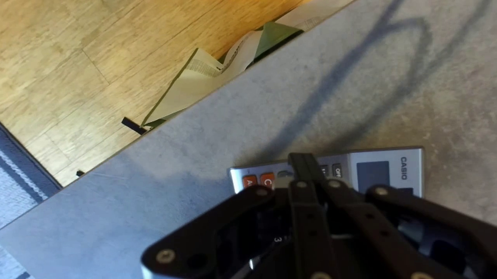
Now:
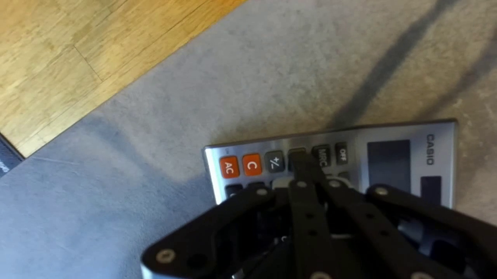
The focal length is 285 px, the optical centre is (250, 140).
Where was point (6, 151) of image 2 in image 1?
[15, 149]
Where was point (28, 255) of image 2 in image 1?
[82, 250]
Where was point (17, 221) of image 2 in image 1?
[75, 223]
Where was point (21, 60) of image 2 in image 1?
[31, 62]
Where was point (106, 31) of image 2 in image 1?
[114, 36]
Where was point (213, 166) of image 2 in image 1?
[237, 183]
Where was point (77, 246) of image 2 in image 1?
[122, 243]
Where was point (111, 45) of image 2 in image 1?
[118, 49]
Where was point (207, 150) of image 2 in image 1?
[232, 171]
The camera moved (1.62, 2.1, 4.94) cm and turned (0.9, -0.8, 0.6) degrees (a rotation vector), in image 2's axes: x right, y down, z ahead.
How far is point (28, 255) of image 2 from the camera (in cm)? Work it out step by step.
In image 1: (82, 250)
Lens distortion: small
Without the rotation = (82, 250) rotated by (-0.9, 0.8, -0.6) degrees = (87, 256)
Shift in x = 87 − 28 = 59 px
Pixels from centre = 87 − 250 = -163 px
Depth = (focal length × move right − pixels from centre × move ahead) / shift = (285 × 1.62 − (-163) × 4.94) / 59 = (461.7 − (-805.22)) / 59 = 1266.92 / 59 = 21.5 cm
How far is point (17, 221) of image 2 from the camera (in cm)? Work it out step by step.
In image 1: (75, 223)
Lens distortion: small
Without the rotation = (75, 223) rotated by (-0.9, 0.8, -0.6) degrees = (81, 229)
Shift in x = 81 − 17 = 64 px
Pixels from centre = 81 − 250 = -169 px
Depth = (focal length × move right − pixels from centre × move ahead) / shift = (285 × 1.62 − (-169) × 4.94) / 64 = (461.7 − (-834.86)) / 64 = 1296.56 / 64 = 20.3 cm
